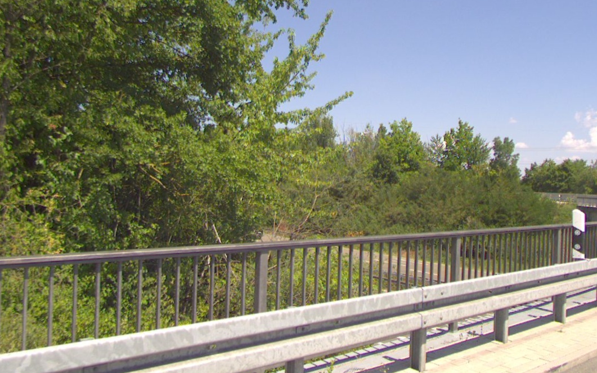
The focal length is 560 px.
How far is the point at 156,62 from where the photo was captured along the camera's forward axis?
11.3 m

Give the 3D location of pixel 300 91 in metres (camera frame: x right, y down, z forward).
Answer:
(0.05, -2.48, 15.08)

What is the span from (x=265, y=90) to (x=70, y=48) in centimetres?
498

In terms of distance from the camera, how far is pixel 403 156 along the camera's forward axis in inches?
3153

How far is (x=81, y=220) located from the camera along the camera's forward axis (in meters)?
8.00

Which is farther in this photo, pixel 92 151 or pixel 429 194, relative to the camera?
pixel 429 194

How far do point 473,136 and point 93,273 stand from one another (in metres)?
78.0

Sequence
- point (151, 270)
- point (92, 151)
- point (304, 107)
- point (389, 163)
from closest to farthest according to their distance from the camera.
point (92, 151)
point (151, 270)
point (304, 107)
point (389, 163)

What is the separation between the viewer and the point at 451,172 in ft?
234

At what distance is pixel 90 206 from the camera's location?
8.00m

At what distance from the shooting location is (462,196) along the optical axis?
6878 centimetres

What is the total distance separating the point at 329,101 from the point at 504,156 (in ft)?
201

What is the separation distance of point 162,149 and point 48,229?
202 cm

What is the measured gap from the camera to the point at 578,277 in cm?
625

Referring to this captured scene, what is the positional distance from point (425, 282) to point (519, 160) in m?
35.1

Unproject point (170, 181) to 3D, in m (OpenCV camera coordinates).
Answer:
(-2.12, -0.07, 9.20)

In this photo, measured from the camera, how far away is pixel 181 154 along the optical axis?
7.82 metres

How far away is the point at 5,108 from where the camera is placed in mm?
7589

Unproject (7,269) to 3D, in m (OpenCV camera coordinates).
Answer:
(-3.39, 0.93, 6.47)

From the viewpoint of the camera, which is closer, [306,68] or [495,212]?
[306,68]

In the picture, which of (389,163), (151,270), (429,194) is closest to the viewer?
(151,270)

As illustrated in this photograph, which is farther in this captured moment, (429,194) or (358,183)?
(358,183)

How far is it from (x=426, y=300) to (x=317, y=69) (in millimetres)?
26694
